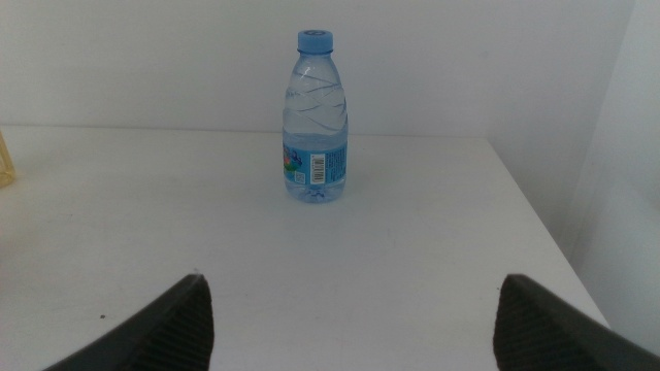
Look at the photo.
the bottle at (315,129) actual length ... 16.6 cm
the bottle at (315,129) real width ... 6.3 cm
